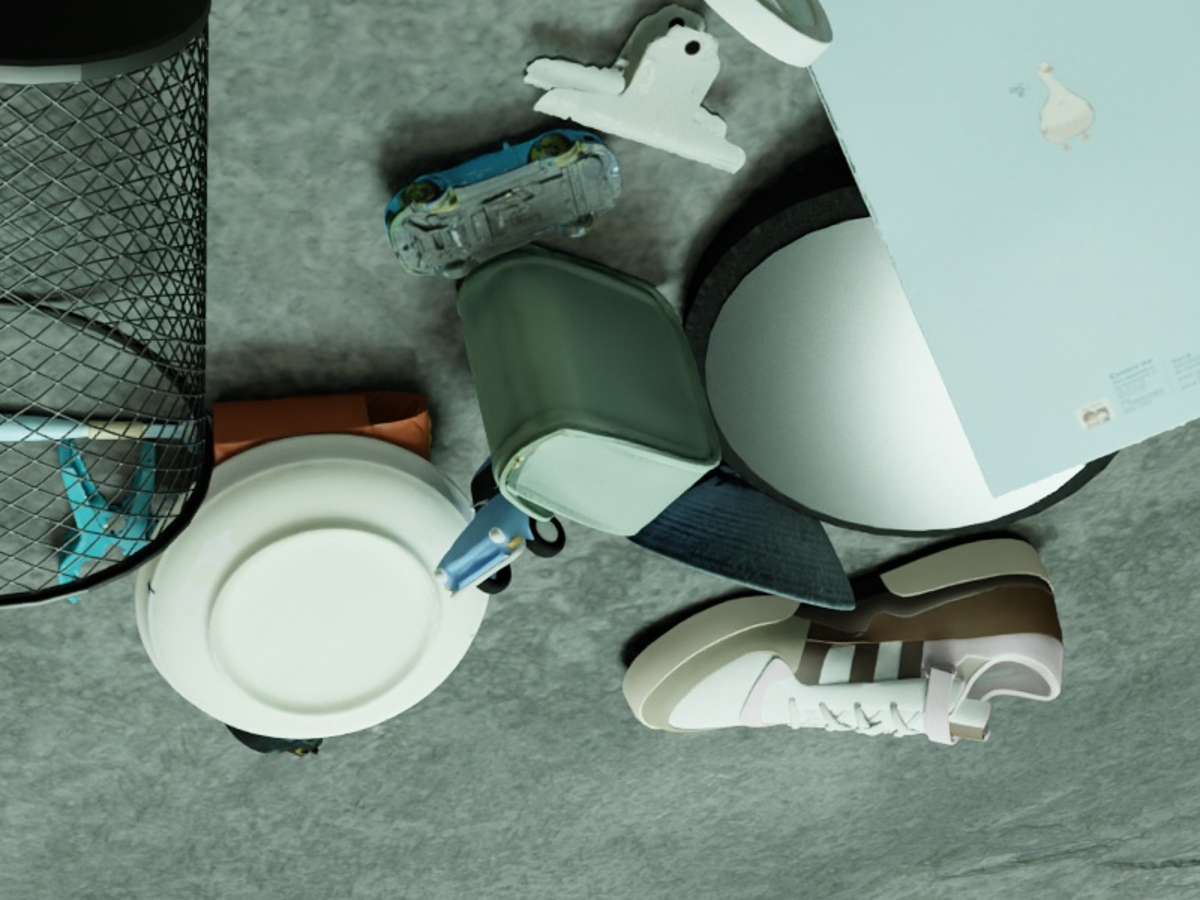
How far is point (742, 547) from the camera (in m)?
0.762
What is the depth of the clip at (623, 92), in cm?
57.1
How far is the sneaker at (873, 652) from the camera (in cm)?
91.7
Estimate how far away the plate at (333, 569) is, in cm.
69.7
